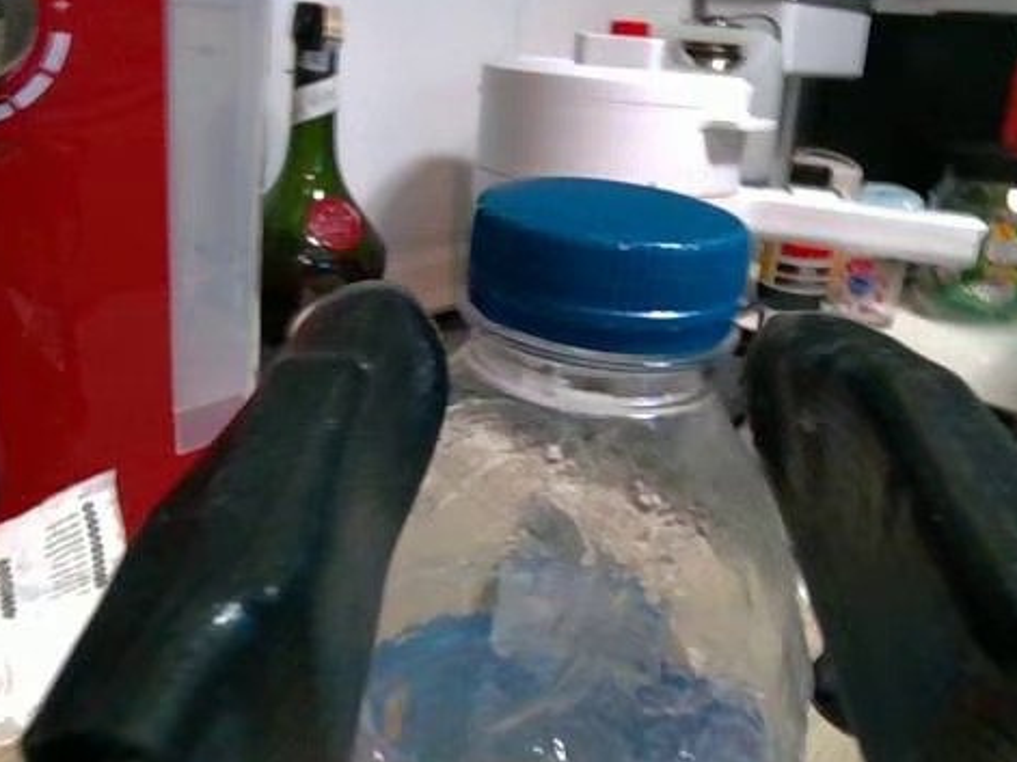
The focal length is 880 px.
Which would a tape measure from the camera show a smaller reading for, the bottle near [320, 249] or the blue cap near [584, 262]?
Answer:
The blue cap
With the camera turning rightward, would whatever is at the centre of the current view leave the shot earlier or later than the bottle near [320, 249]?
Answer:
Later
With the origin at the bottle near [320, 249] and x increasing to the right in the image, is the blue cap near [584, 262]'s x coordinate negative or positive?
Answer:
Positive
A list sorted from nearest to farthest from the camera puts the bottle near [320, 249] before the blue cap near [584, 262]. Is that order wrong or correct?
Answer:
Wrong
